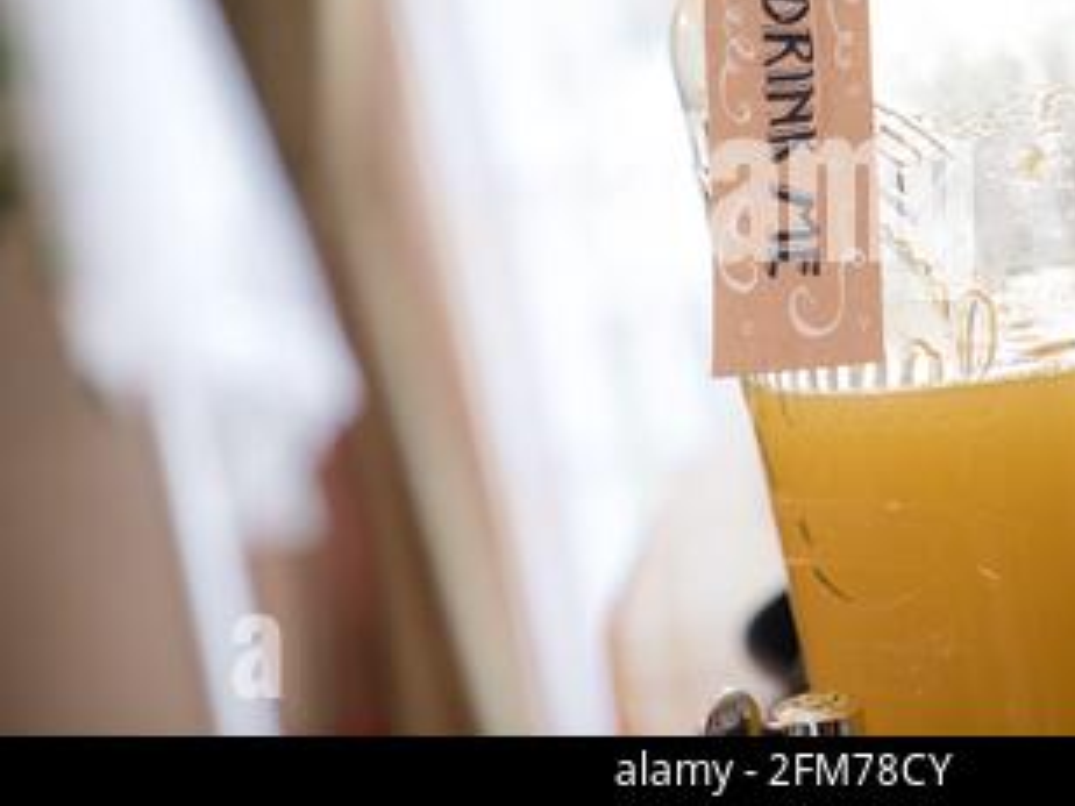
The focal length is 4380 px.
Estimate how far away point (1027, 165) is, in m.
1.097
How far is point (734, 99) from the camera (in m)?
1.100
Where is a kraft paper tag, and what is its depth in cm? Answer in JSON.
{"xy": [794, 148], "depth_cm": 108.8}
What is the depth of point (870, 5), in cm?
110.7
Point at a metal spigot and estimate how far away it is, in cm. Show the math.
Position in the image: (783, 717)
Opposite edges: (706, 717), (860, 717)
Span in pixels = 860 − 706 = 154 px
Actual span ≈ 3.5 cm
Distance = focal length × actual span / span in pixels = 4380 × 3.5 / 154 = 99.5 cm
